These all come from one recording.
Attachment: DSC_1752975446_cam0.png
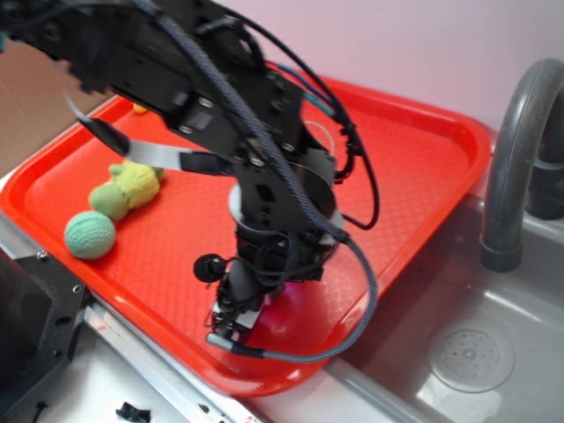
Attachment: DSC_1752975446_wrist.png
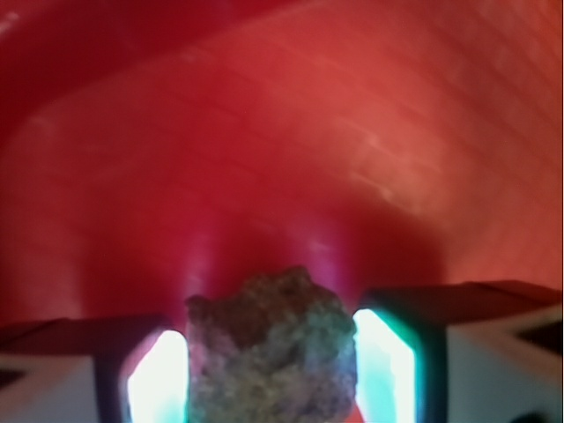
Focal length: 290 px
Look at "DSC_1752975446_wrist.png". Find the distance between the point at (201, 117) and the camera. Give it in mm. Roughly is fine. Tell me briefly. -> That's 71 mm.
